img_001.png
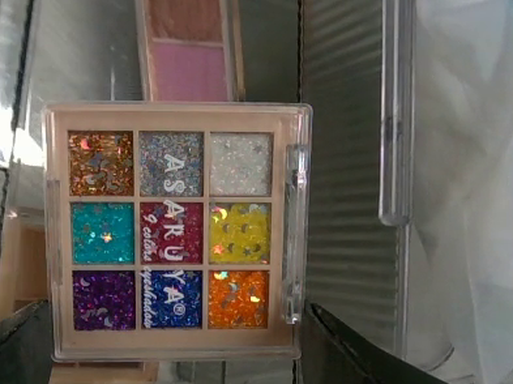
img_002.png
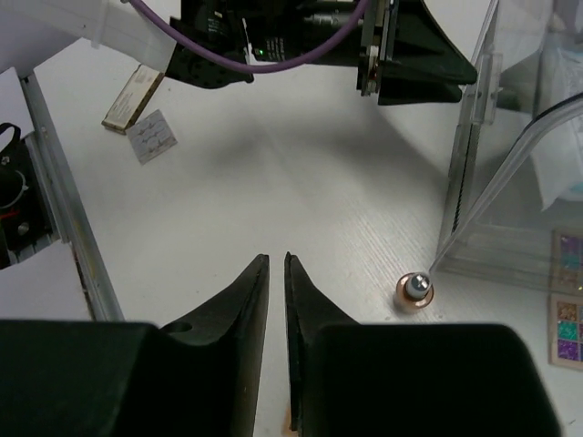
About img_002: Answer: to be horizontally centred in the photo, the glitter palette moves left.
